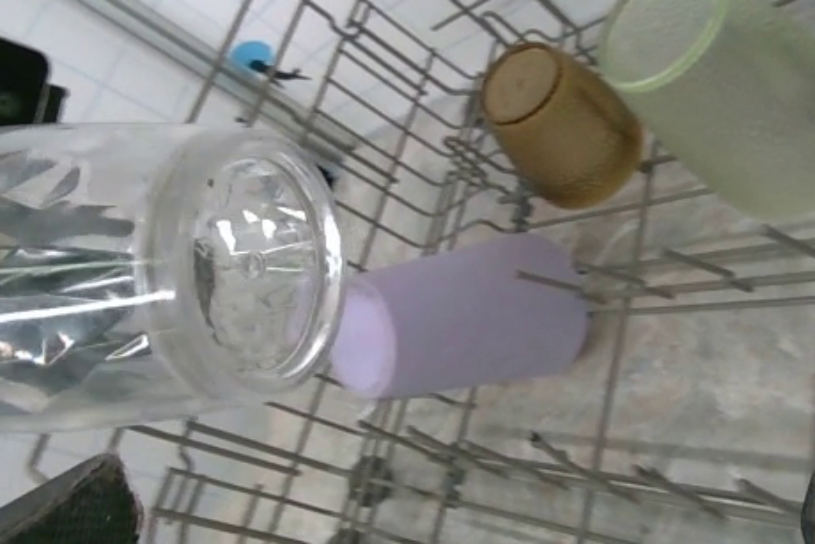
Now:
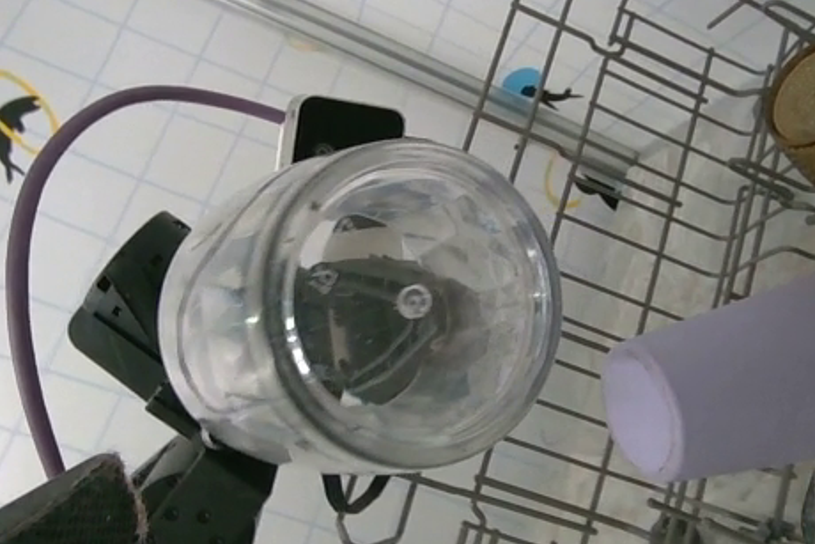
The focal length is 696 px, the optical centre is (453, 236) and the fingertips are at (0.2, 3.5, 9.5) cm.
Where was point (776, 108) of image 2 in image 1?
[488, 92]
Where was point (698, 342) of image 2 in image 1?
[418, 276]
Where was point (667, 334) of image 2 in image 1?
[395, 273]
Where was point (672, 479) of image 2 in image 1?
[381, 396]
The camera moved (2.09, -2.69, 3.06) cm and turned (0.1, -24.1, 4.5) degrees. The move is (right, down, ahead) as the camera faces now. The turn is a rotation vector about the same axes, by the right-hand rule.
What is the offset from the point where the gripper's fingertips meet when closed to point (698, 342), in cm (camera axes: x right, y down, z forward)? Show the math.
Same point in image 1: (418, 276)
Lens distortion: small
Corrected for the turn = (418, 276) rotated by (-0.1, 24.1, -4.5) degrees = (727, 271)
Disparity in y = 271 - 342 = -71 px
Pixels from centre = 271 - 236 = 35 px
Depth = (focal length * move down - pixels from centre * move ahead) / disparity = (696 * (-2.69) - 35 * 3.06) / (-71) = (-1872.24 - 107.1) / (-71) = -1979.34 / (-71) = 27.9 cm
Right of the camera = (x - centre x) * depth / focal length = (698 - 453) * 27.9 / 696 = 9.8 cm
Down from the camera = (y - centre y) * depth / focal length = (342 - 236) * 27.9 / 696 = 4.2 cm
Offset = (right, down, depth) - fingertips = (9.8, 4.2, 27.9) - (0.2, 3.5, 9.5) = (9.6, 0.7, 18.4) cm
Is that point where the fingertips would close? no
